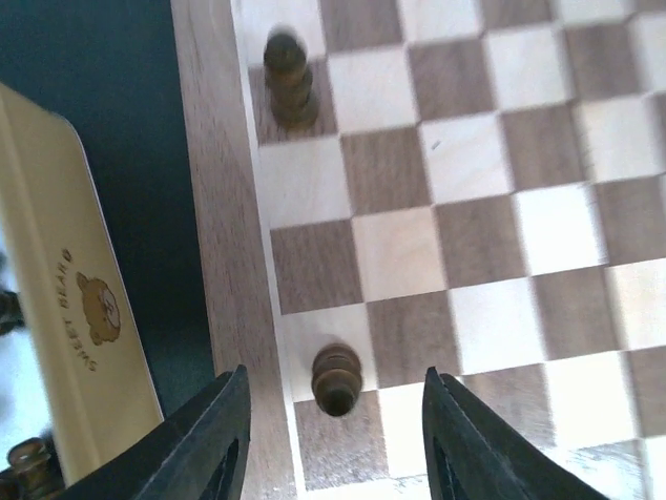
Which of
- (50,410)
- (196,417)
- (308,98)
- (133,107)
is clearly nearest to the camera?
(196,417)

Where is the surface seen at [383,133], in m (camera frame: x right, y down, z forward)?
(0.019, -0.042, 0.151)

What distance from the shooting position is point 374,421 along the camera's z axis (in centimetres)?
14.2

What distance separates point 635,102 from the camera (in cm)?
15.2

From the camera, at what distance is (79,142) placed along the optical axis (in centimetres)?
17.3

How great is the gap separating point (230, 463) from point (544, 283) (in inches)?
4.71

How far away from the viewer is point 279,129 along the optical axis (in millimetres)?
151

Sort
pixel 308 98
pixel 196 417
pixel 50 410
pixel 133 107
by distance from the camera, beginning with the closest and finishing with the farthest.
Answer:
1. pixel 196 417
2. pixel 50 410
3. pixel 308 98
4. pixel 133 107

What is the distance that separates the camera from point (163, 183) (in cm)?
17.4

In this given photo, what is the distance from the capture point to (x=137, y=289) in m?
0.17

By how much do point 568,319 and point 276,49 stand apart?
131 mm

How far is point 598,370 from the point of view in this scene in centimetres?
14.3

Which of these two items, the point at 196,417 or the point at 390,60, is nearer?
the point at 196,417

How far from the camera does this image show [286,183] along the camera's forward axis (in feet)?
0.49

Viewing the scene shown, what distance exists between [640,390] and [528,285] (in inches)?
2.11

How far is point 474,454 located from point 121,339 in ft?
0.45

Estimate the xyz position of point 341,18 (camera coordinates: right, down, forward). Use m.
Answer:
(0.003, -0.087, 0.155)

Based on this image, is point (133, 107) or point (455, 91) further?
point (133, 107)

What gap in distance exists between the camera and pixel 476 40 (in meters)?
0.15

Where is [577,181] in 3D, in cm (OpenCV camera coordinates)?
(8.9, -2.5, 14.9)

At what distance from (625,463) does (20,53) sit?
288 mm

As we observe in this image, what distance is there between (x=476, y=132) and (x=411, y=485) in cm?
12.7
